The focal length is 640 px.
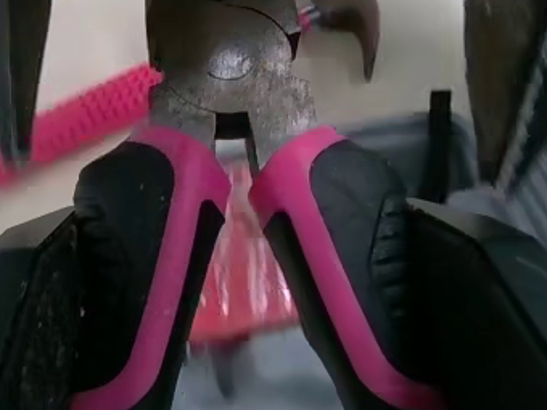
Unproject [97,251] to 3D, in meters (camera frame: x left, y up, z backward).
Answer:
(0.022, -0.006, -0.079)

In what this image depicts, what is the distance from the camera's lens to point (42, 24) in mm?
111

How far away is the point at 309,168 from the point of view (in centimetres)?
8.8

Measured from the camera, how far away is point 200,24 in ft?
0.348

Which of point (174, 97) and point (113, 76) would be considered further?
point (113, 76)

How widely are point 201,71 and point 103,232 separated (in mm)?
35

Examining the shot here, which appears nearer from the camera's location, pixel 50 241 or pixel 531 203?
pixel 50 241

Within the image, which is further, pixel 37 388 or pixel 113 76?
pixel 113 76

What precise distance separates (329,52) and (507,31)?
16.2 cm

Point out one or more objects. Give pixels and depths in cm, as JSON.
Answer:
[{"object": "pliers", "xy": [224, 49], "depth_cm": 10.4}]

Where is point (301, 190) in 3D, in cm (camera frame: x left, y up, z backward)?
(-0.4, 0.2, -8.5)

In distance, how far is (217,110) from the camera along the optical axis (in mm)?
98

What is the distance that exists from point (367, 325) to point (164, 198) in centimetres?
3.0

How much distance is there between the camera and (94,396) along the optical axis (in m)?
0.071

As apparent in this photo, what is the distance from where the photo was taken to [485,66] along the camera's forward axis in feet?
0.373

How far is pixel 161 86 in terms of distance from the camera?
0.100 m

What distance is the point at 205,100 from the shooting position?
0.325ft
